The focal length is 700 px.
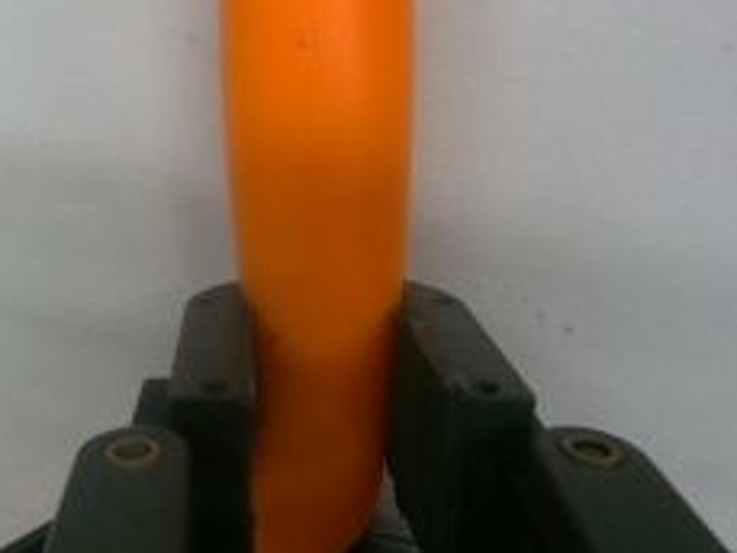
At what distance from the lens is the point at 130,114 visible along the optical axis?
110mm

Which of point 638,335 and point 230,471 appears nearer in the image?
point 230,471

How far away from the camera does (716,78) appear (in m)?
0.115

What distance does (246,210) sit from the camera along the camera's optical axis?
84mm

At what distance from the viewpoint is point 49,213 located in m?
0.111

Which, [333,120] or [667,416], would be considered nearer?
[333,120]

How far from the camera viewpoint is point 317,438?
89 millimetres

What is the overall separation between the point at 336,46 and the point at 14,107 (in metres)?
0.062

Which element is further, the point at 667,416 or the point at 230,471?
the point at 667,416

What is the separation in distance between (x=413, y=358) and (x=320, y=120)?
1.16 inches

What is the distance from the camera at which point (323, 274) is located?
8.4cm

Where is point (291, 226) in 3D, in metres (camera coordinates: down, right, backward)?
(-0.006, -0.009, -0.083)

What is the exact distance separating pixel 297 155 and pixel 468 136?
4.1 centimetres

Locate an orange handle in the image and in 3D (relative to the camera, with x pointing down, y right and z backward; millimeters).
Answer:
[317,126], at (-17, -6, -80)

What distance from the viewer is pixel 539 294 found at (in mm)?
116

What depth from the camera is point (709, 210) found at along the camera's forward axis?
11.6 centimetres

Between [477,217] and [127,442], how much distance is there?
67mm

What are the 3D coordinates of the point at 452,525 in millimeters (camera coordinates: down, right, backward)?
(27, 9, -78)
